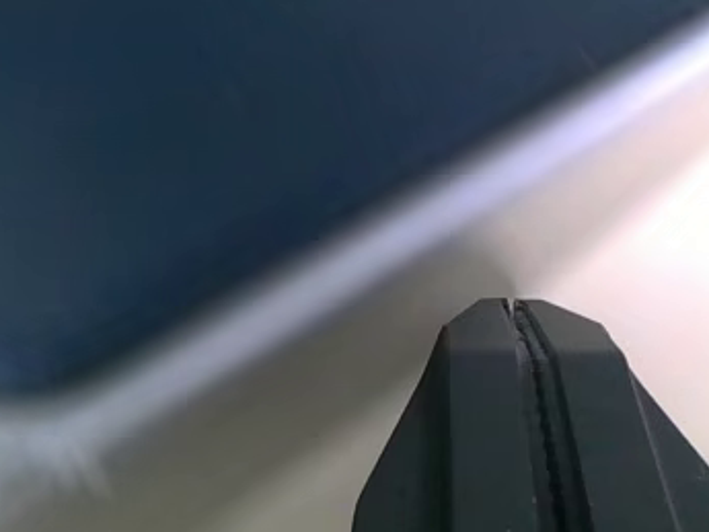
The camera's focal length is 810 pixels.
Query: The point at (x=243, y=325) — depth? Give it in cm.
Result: About 8.4 centimeters.
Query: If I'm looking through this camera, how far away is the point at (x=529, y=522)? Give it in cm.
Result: About 5.8 centimeters.
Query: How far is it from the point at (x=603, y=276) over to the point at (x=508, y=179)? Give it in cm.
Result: About 2.4 centimeters.
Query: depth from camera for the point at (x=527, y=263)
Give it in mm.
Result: About 104 millimeters.
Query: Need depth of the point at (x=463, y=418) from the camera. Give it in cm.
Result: About 6.7 centimeters.
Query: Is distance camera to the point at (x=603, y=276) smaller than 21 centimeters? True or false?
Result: True.
